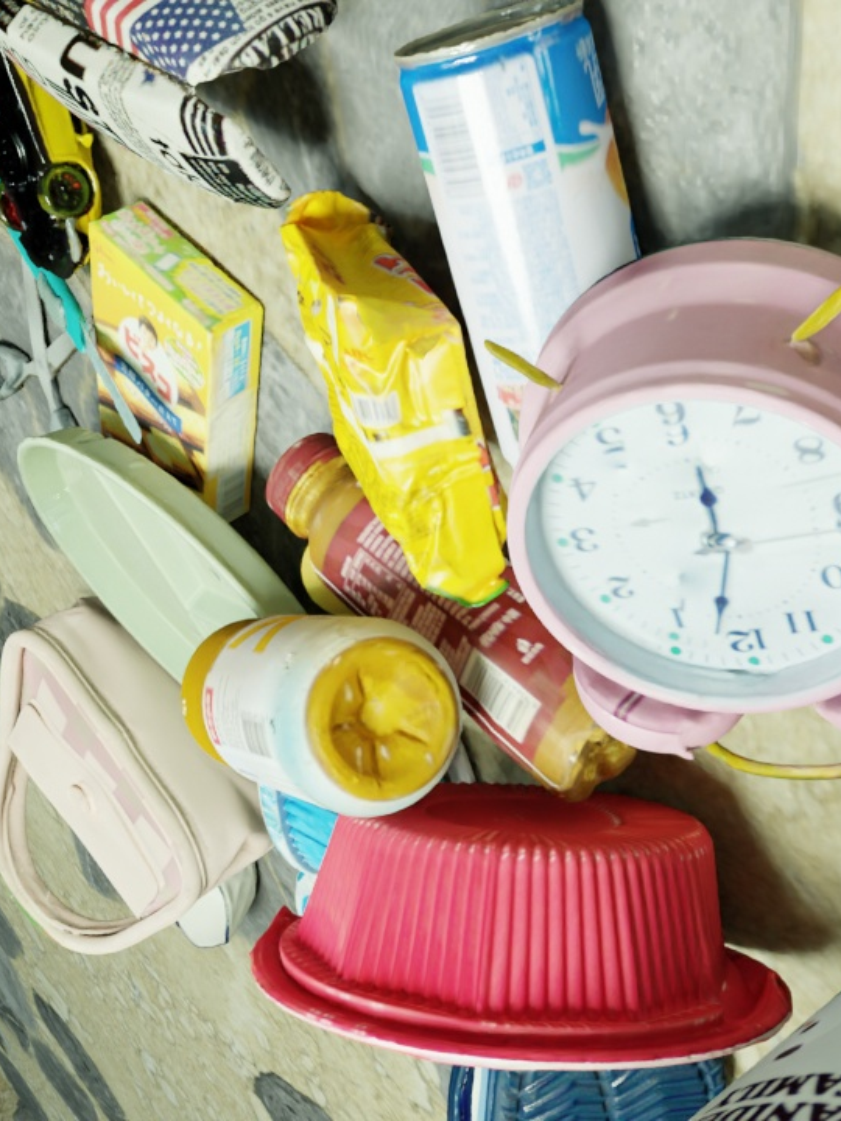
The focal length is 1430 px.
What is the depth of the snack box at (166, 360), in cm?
66.1
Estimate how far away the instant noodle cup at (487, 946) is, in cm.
52.0
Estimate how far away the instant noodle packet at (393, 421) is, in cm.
47.5
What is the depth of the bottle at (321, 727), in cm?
55.4
